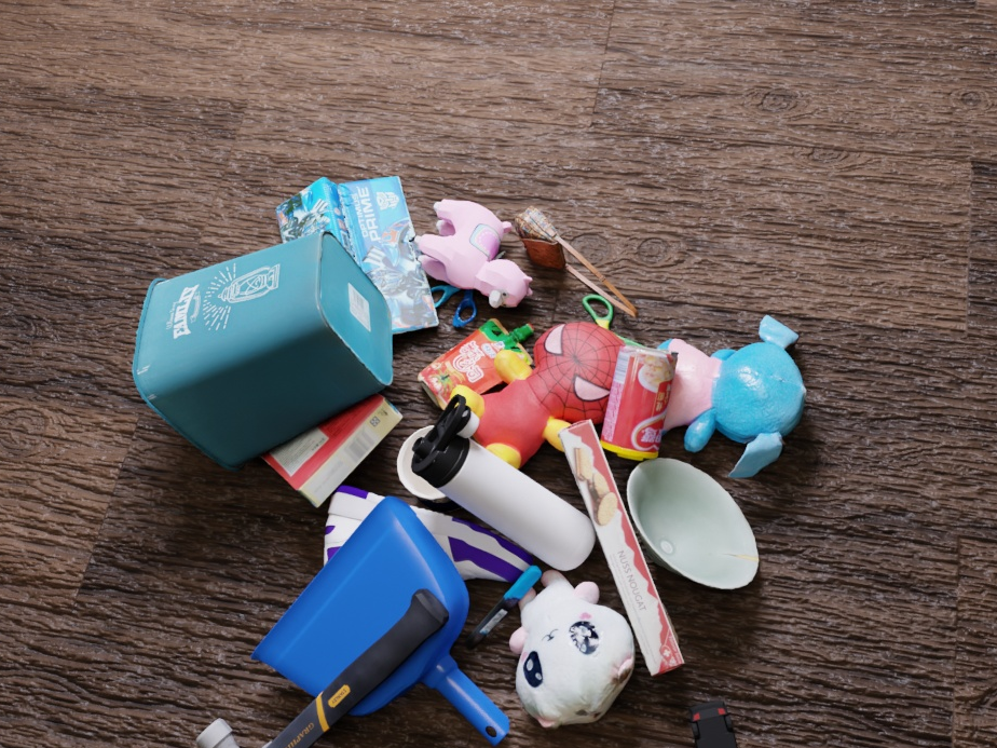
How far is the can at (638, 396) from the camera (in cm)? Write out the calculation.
Edge pixels: (649, 347), (627, 458)
Physical size ≈ 12.7 cm
Size in pixels = sqrt((649 - 627)^2 + (458 - 347)^2) = 113 px
Focal length ≈ 990 px
Distance = focal length * physical size / size in pixels = 990 * 12.7 / 113 = 111.3 cm
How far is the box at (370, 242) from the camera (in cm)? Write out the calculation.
Edge pixels: (351, 181), (394, 333)
Physical size ≈ 20.3 cm
Size in pixels = sqrt((394 - 351)^2 + (333 - 181)^2) = 158 px
Distance = focal length * physical size / size in pixels = 990 * 20.3 / 158 = 127.2 cm
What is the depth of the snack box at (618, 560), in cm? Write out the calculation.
Edge pixels: (575, 424), (668, 672)
Physical size ≈ 28.3 cm
Size in pixels = sqrt((668 - 575)^2 + (672 - 424)^2) = 265 px
Distance = focal length * physical size / size in pixels = 990 * 28.3 / 265 = 105.7 cm
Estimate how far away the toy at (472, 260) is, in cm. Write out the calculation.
Edge pixels: (416, 237), (530, 293)
Physical size ≈ 16.1 cm
Size in pixels = sqrt((530 - 416)^2 + (293 - 237)^2) = 127 px
Distance = focal length * physical size / size in pixels = 990 * 16.1 / 127 = 125.5 cm
